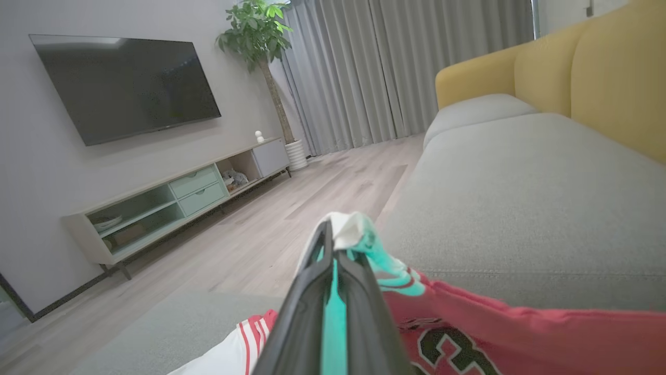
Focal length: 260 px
Question: Check if the point at x=468, y=199 is closer to camera than the point at x=295, y=160. Yes or no?
Answer: Yes

Question: Tell me if the point at x=69, y=317 is farther away than the point at x=427, y=111. Yes or no?
Answer: No

Question: I'd like the distance from the camera to the point at x=377, y=14. Roughly is fine. Reply in plain English.
Answer: Estimated at 10 ft.

Question: I'd like the distance from the camera to the point at x=579, y=273. Roughly is fine. Reply in plain English.
Answer: About 1 ft.

Question: How far is the point at x=249, y=42 from where the picture was taken? Roughly is fine. Reply in plain English.
Answer: That's 9 ft.

